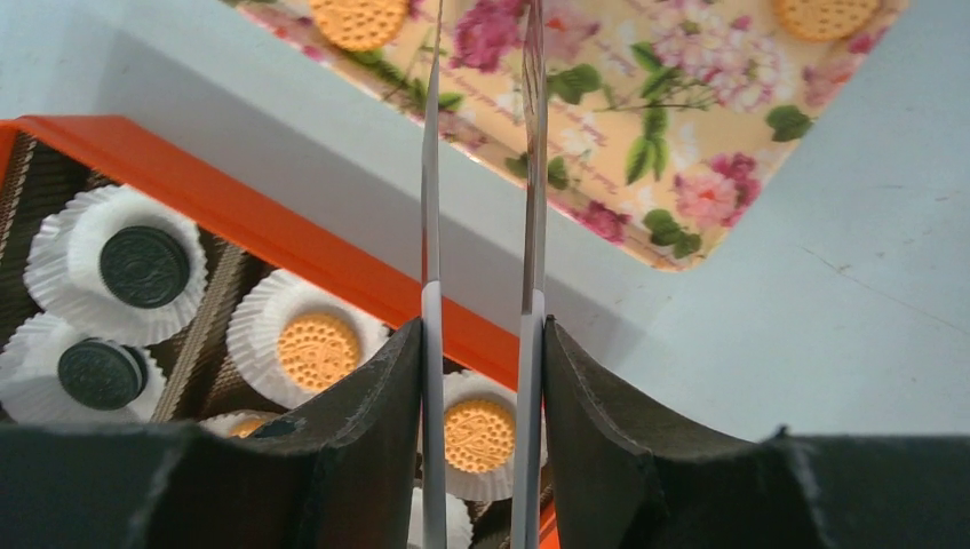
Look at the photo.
Q1. To make space for a caption beside the white paper liner at column 69, row 291, away from the white paper cup at column 284, row 297, should the image be padded on the right or left edge?
A1. left

Q2. If a hand at the photo's centre retreats from the white paper liner at column 69, row 291, does it go left or right?
A2. right

